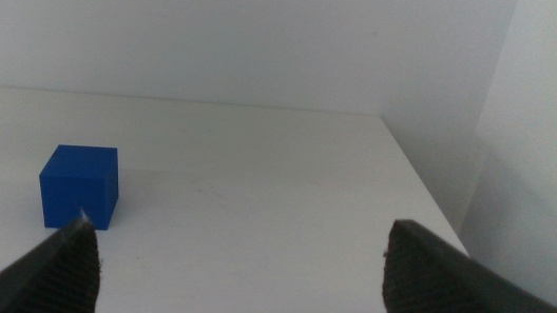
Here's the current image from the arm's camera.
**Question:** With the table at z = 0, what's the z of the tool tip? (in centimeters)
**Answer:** 17.2

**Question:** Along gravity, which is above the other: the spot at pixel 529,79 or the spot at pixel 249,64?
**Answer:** spot at pixel 529,79

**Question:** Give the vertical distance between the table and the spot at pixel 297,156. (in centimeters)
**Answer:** 0.0

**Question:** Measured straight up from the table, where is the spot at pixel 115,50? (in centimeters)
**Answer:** 6.3

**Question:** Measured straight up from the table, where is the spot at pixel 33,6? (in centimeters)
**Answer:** 11.4

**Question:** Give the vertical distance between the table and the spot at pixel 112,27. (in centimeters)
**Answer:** 9.5

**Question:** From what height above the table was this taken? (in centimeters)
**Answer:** 25.1

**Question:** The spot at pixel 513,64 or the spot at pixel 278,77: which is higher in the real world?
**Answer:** spot at pixel 513,64

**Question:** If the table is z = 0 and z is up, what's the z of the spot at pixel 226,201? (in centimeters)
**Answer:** 0.0

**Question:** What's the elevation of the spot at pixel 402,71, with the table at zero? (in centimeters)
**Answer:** 6.5

